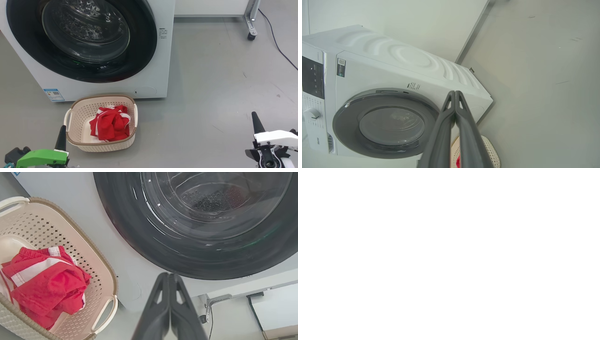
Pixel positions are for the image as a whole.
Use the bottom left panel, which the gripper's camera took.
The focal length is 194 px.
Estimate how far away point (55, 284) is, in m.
0.368
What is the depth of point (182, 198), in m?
0.452
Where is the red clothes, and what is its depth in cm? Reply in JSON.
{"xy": [45, 283], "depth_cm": 36.0}
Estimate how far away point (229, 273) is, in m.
0.451
